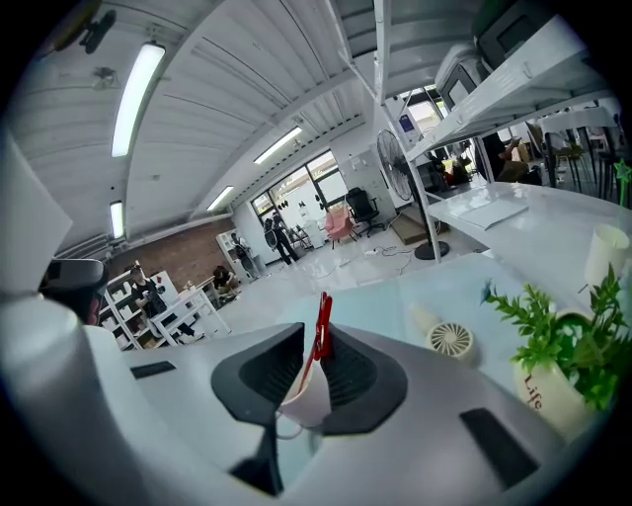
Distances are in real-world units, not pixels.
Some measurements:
The distance separating pixel (289, 290) and pixel (262, 278) is roughly 6.1 ft.
The distance separating pixel (314, 191) and pixel (259, 203) is roughly 6.0 ft.
The distance separating pixel (302, 252) and pixel (403, 260) is roughly 10.1 ft.
The photo places pixel (224, 226) at a depth of 15.6 ft.
Pixel (259, 203) has a depth from the camera of 14.8 ft.
The camera is separated from pixel (289, 290) by 8.2 ft.
Pixel (314, 191) and pixel (403, 260) differ in depth, and the closer of them is pixel (403, 260).
